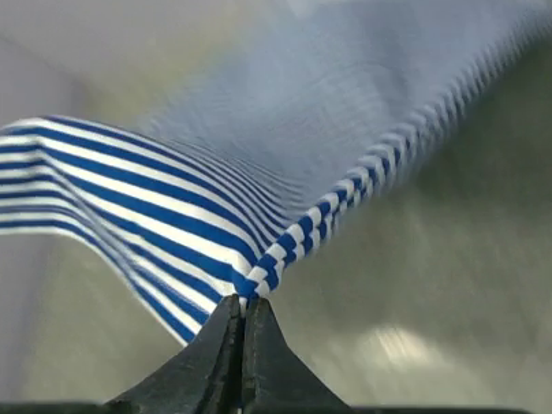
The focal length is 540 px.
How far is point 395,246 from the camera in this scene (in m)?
0.466

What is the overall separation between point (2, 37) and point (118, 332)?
487 millimetres

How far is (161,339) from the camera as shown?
620mm

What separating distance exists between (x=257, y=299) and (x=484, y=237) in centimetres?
32.4

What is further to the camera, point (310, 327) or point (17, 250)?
point (17, 250)

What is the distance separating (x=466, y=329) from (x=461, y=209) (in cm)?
9.8

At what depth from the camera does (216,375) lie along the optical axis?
3.50 inches

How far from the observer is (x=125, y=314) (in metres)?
0.686

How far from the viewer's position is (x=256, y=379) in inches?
3.40

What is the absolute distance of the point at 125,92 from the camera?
2.963 ft

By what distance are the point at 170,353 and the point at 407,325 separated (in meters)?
0.294

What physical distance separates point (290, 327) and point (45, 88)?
0.625 metres

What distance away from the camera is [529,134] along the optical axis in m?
0.425

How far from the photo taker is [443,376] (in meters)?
0.397

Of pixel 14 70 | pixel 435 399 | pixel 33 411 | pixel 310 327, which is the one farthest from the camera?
pixel 14 70

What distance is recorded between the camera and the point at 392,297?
1.473ft

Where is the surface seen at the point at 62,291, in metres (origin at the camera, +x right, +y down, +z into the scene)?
(-0.331, 0.131, 0.817)

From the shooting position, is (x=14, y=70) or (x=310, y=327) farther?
(x=14, y=70)

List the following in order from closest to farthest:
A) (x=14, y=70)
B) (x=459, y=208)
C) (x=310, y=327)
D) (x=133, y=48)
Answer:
(x=459, y=208) → (x=310, y=327) → (x=133, y=48) → (x=14, y=70)

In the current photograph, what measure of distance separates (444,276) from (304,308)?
139 millimetres

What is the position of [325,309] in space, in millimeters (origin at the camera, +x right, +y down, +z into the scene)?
(45, 94, 488)

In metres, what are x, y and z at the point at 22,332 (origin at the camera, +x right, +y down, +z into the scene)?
(-0.391, 0.194, 0.805)

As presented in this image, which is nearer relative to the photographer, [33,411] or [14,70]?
[33,411]
